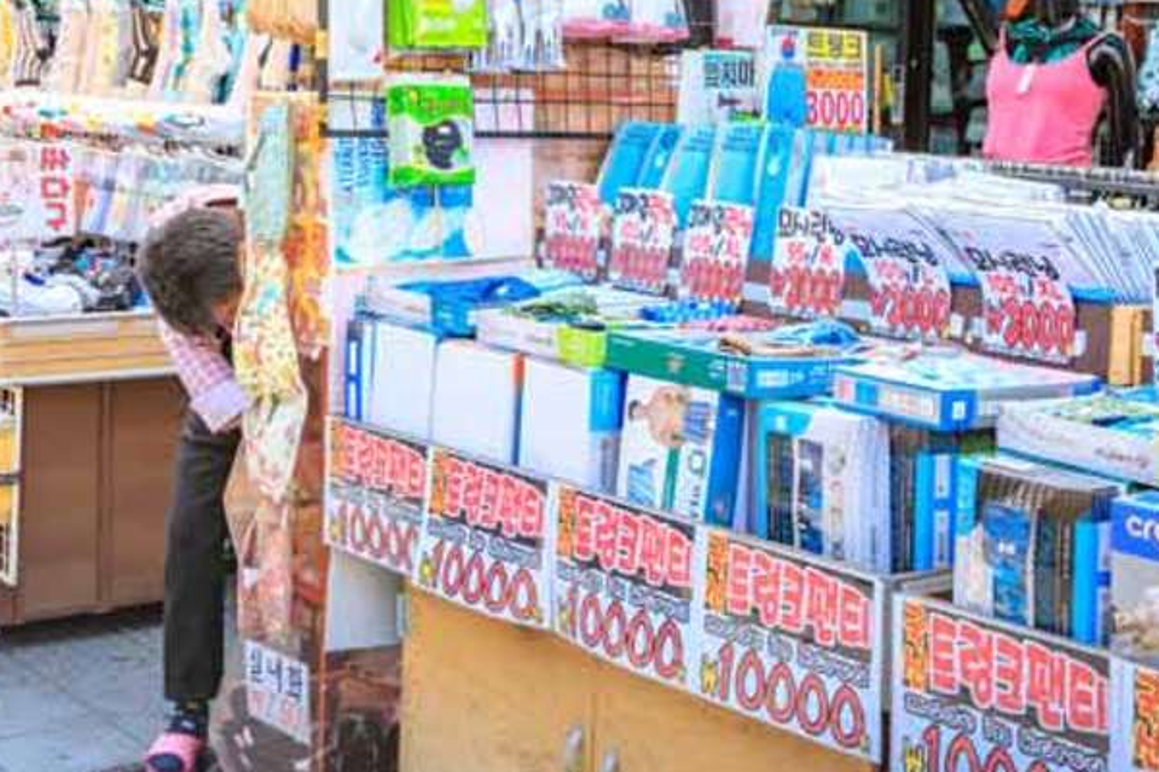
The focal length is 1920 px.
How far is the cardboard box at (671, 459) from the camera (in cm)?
342.2
